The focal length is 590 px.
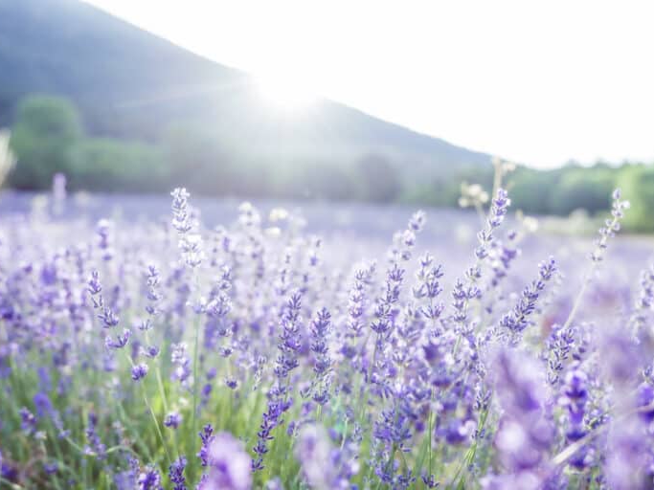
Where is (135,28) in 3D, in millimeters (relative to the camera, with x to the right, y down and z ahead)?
(-22518, -25497, 68999)

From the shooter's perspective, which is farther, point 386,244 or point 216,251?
point 386,244

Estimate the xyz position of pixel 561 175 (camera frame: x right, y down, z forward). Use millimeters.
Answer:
(9490, -2807, 23836)

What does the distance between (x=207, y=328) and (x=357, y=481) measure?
1.05 m

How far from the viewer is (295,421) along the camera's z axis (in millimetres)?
1664

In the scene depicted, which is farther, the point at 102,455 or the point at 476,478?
the point at 102,455

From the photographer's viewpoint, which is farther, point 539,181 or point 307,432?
point 539,181

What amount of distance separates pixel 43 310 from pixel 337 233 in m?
5.58

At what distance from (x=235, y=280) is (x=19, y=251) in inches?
57.4

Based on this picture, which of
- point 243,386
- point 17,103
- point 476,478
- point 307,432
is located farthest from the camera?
point 17,103

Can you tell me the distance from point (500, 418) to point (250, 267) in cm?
142

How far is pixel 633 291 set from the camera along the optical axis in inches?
147

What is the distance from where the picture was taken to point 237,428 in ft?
6.63

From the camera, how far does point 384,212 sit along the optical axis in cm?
1470

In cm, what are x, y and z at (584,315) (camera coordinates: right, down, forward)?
(169, 46, 386)

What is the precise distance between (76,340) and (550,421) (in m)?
1.86

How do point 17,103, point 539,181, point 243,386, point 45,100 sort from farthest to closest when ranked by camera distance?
point 17,103
point 45,100
point 539,181
point 243,386

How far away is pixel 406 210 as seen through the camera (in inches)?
677

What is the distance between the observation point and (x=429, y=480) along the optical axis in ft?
4.41

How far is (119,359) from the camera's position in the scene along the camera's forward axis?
8.87ft

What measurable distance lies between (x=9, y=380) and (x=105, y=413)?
30.0 inches

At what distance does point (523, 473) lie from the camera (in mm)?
814

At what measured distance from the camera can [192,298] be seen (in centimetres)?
284
